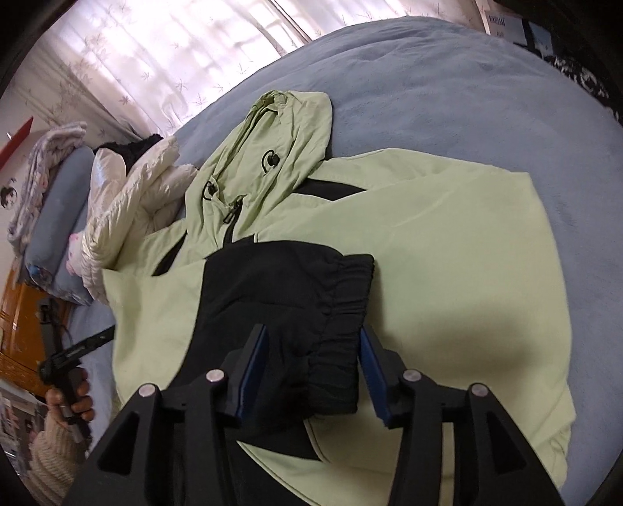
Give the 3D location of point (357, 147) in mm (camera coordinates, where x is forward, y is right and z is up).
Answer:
(228, 48, 127)

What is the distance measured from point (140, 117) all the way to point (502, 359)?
5.041 feet

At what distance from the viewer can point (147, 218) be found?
33.2cm

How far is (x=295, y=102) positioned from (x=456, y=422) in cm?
42.9

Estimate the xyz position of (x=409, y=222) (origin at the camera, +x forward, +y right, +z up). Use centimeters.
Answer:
(16.3, 7.1, 3.3)

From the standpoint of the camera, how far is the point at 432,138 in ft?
0.622

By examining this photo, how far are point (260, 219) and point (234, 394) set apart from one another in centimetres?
19.8

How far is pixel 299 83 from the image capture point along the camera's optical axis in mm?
408

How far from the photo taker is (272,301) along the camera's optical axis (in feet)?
0.576

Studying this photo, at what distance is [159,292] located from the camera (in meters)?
0.293

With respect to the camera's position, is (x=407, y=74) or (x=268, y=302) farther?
(x=407, y=74)

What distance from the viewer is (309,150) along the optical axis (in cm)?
24.5

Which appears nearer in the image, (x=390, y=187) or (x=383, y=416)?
(x=383, y=416)

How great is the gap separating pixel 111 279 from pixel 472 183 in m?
0.499

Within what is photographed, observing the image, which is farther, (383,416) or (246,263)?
(246,263)

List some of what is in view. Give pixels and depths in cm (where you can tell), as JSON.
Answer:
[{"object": "curtain", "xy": [129, 54]}, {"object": "pale green jacket", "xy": [428, 249], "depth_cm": 14.7}, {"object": "blue pillow", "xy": [58, 210]}, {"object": "blue bed", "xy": [447, 97], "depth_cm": 20.3}]

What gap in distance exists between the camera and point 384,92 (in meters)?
0.259

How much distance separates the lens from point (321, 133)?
25.4cm
